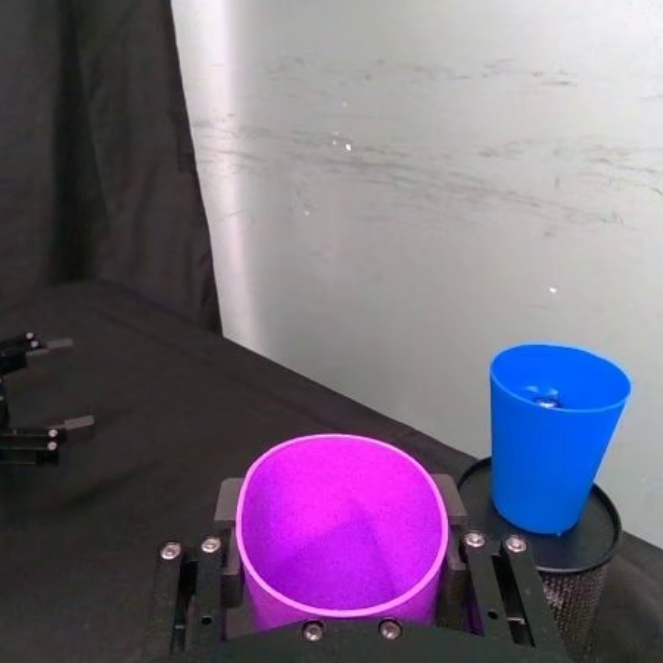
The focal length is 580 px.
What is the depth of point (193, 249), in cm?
101.2
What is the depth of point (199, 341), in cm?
70.0
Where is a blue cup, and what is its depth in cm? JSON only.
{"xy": [553, 429], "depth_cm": 25.8}
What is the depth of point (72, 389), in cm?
61.0
